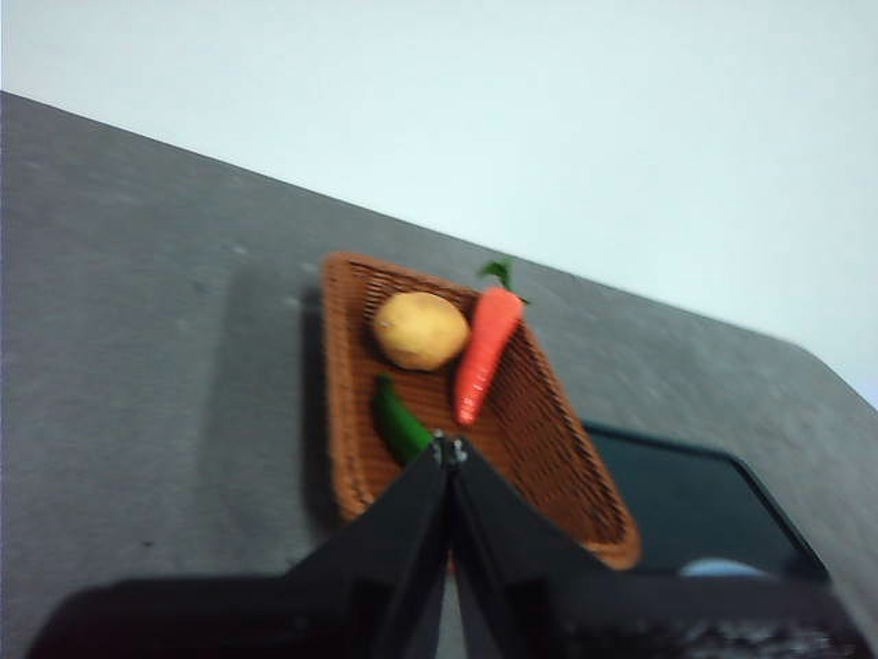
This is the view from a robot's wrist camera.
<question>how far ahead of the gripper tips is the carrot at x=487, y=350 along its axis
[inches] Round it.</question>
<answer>15 inches.</answer>
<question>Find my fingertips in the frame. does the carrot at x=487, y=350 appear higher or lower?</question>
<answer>Higher.</answer>
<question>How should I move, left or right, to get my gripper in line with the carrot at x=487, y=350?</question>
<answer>Right.</answer>
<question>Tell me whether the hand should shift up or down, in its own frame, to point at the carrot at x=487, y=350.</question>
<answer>Down.</answer>
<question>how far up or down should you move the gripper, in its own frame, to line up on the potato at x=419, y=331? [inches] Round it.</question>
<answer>Down by 4 inches.</answer>
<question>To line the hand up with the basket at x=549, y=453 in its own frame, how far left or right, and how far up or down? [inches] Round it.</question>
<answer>Right by 3 inches and down by 7 inches.</answer>
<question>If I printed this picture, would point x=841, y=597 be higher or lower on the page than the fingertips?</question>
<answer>Lower.</answer>
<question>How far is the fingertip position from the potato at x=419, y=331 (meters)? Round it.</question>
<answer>0.37 meters.</answer>
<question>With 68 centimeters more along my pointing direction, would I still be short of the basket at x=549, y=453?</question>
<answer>No.</answer>
